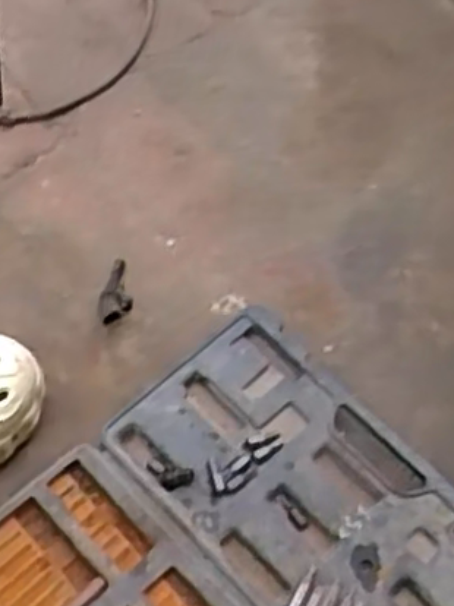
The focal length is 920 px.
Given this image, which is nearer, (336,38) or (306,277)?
(306,277)

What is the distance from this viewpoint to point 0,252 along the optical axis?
2.812 feet

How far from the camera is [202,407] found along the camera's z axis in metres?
0.78

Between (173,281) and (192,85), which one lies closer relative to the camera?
(173,281)

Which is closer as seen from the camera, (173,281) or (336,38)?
(173,281)

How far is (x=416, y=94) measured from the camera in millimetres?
1015

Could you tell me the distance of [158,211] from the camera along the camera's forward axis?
2.965 feet

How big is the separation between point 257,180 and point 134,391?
10.51 inches

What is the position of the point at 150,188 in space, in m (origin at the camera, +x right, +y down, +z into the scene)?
(-0.077, -0.113, 0.913)

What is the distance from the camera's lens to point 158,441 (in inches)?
29.85

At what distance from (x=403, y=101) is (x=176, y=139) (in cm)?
24.9

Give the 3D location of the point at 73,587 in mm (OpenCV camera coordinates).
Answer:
(-118, 220, 690)

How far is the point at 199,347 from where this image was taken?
80.8 centimetres

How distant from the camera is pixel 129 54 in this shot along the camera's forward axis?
988 millimetres

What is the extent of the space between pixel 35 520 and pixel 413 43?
66.8cm

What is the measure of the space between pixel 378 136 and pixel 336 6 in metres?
0.19

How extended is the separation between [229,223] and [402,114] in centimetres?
23.3

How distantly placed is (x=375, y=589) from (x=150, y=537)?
0.18 m

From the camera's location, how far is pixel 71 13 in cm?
103.0

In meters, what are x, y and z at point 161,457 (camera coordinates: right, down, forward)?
(-0.054, 0.128, 0.752)

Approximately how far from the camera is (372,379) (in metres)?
0.85
